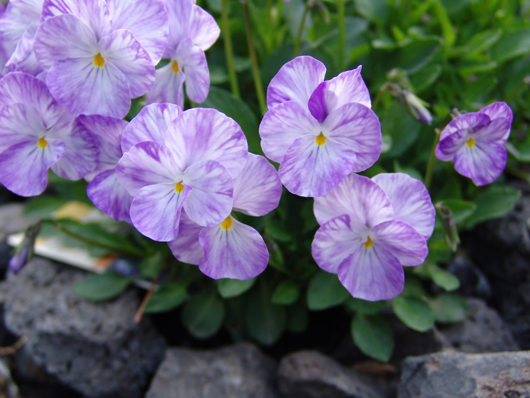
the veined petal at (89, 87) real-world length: 2 cm
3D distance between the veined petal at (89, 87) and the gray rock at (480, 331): 15 cm
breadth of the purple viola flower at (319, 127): 3 cm
